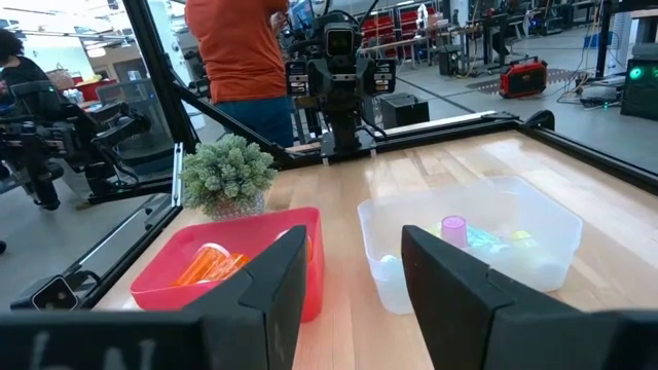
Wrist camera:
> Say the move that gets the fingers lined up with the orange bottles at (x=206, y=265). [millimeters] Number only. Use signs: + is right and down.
(-147, 158)
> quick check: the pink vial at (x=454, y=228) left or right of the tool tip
right
